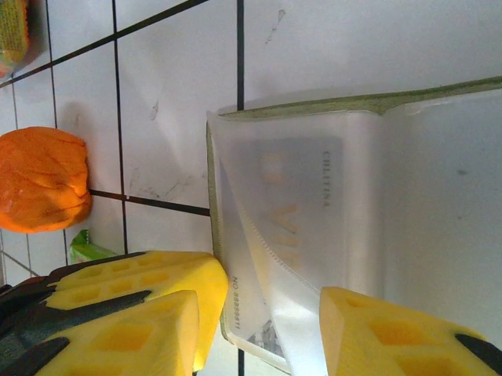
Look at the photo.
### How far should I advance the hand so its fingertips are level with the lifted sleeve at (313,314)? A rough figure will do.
~1cm

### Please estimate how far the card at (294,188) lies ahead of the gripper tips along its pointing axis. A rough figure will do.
~3cm

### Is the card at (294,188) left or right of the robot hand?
right

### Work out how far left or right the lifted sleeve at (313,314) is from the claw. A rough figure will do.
2cm right

